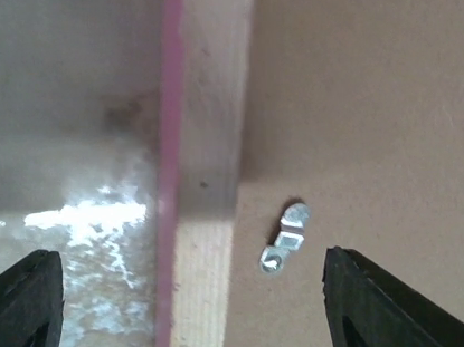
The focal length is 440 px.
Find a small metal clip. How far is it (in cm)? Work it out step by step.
Pixel: (290, 239)
Edge pixels: (268, 273), (306, 204)
Size in the image = √((306 - 268)² + (273 - 204)²) = 79 px
True size ≈ 2.6 cm
Depth = focal length × true size / size in the image = 440 × 2.6 / 79 = 14.5 cm
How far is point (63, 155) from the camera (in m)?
0.11
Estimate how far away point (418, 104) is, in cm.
13.3
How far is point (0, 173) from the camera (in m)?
0.11
